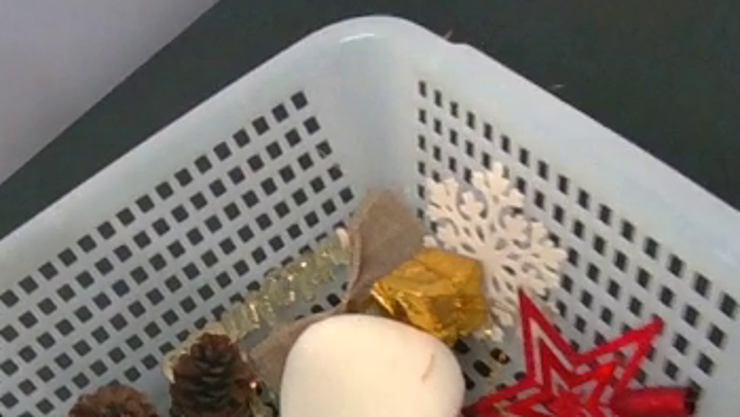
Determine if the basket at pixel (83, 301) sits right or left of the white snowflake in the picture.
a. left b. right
a.
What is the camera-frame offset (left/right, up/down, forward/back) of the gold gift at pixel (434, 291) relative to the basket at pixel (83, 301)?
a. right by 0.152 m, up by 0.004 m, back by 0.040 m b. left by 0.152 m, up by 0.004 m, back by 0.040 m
a.
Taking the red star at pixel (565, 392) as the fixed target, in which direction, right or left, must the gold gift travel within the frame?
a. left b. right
b.
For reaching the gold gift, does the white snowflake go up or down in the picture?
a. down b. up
a.
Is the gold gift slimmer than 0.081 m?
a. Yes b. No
a.
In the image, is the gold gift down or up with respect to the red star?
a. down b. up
b.
